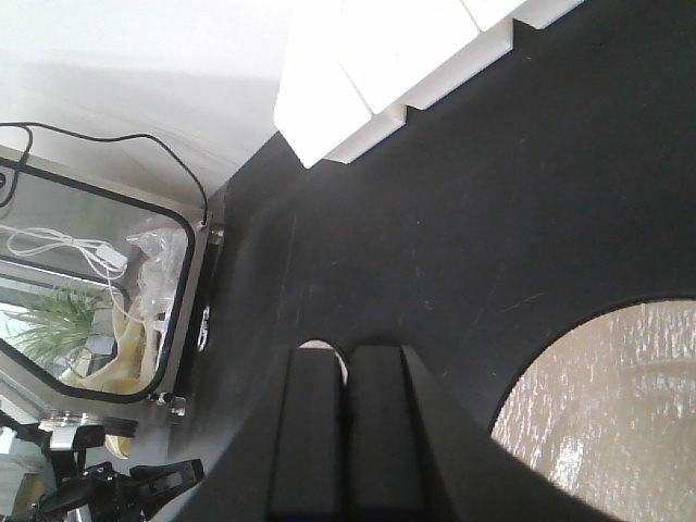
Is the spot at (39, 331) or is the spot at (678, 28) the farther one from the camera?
spot at (39, 331)
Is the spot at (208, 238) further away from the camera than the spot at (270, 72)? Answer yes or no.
yes
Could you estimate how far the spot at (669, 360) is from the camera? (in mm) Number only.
245
